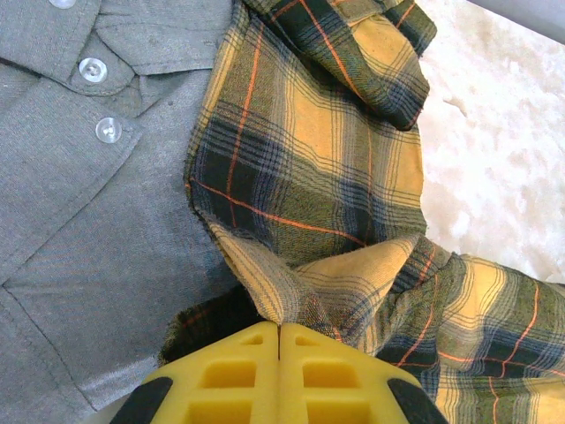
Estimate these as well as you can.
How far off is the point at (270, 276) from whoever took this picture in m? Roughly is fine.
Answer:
Roughly 0.11 metres.
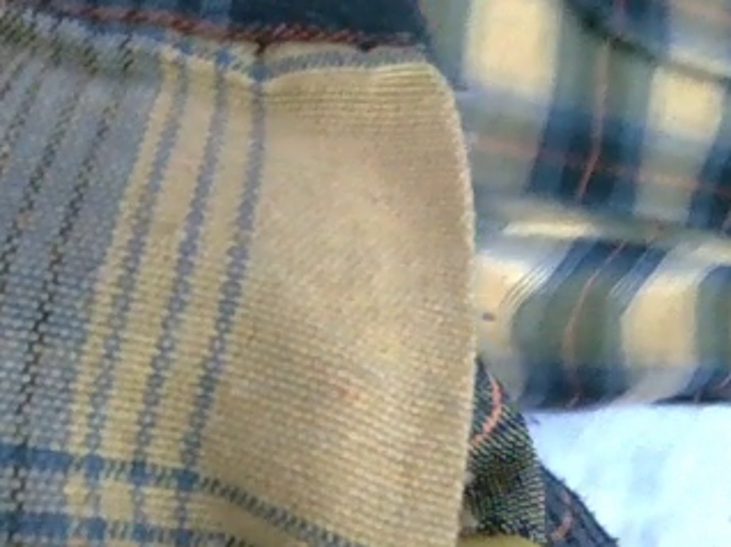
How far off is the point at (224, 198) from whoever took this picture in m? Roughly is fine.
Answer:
Roughly 0.07 metres.
